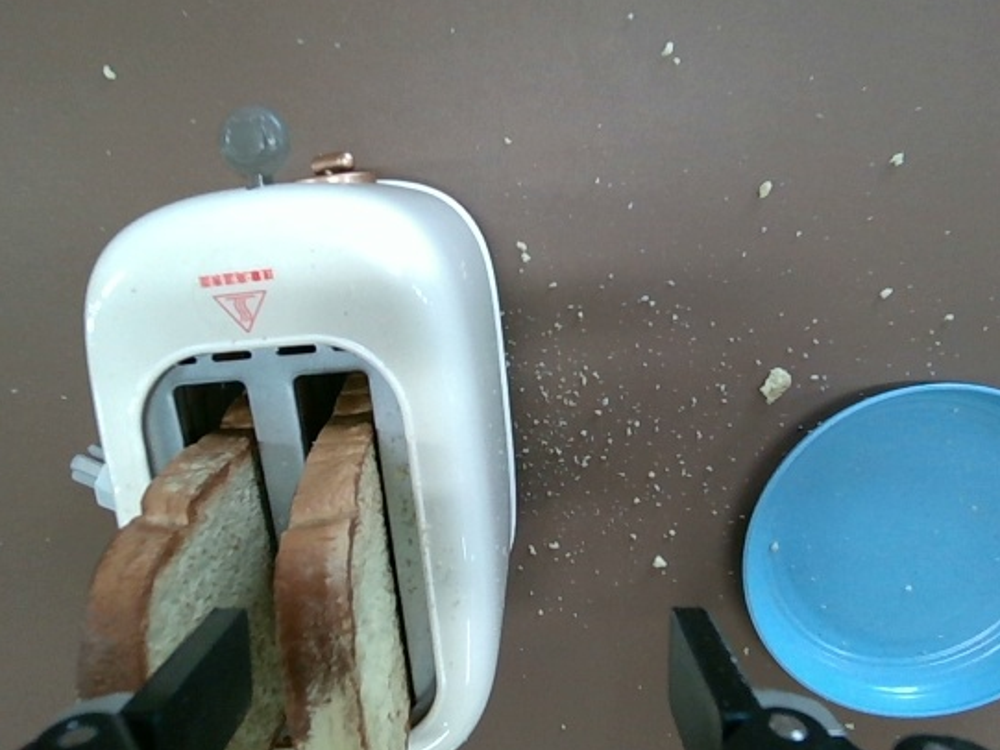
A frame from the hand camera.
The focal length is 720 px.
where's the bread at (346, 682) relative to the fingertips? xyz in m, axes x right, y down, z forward -0.029, 0.018, 0.009
